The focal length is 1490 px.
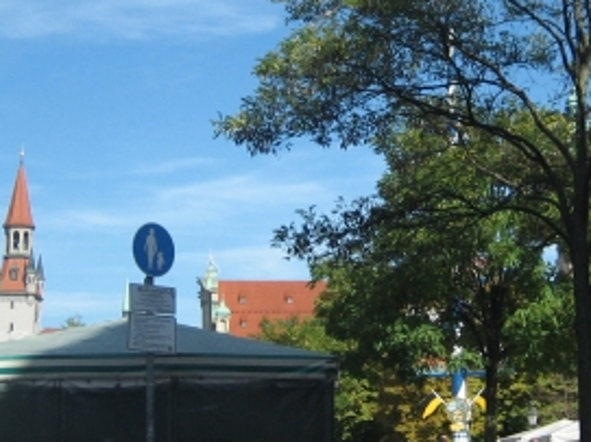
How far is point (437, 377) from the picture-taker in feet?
109

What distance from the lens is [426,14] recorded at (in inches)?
784

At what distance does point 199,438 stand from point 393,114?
5.89 m

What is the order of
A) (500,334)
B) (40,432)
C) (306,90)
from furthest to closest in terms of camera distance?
(500,334) → (306,90) → (40,432)

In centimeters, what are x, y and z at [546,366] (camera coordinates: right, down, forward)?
(519, 302, 3073)

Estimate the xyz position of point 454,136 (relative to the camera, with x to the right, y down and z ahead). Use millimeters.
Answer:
(2552, -1362, 23703)

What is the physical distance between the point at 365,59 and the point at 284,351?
4577 millimetres

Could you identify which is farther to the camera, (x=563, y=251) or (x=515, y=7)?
(x=563, y=251)

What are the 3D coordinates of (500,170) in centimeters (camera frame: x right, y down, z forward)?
(314, -77, 2267)

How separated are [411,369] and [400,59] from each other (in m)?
12.4

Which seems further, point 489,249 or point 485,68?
point 489,249

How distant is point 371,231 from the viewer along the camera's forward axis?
22364 mm

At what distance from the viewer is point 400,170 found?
2367 centimetres

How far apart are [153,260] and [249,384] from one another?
7.74ft

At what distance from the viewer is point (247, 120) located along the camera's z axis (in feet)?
71.8

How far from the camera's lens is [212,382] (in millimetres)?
17958

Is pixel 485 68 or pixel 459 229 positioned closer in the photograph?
pixel 485 68

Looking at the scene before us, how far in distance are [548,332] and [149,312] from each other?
1514 centimetres

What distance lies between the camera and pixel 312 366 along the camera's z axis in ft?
59.9

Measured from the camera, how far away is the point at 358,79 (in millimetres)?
20785

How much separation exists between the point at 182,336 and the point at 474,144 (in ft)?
20.7

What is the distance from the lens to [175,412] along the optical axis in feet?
58.6

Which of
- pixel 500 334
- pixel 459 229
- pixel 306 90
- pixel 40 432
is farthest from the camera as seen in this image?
pixel 500 334
